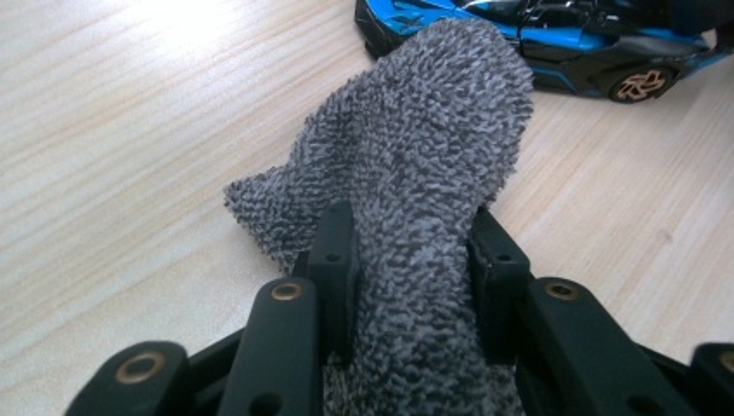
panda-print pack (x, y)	no panda-print pack in view
nearer the camera, the surface at (359,184) or the surface at (111,227)	the surface at (359,184)
nearer of the surface at (444,59) and the surface at (395,35)	the surface at (444,59)
